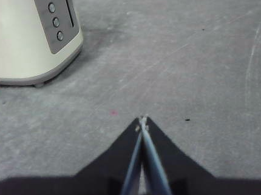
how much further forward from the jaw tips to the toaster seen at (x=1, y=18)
Around 22.7 centimeters forward.
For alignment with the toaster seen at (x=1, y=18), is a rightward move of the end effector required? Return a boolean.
false
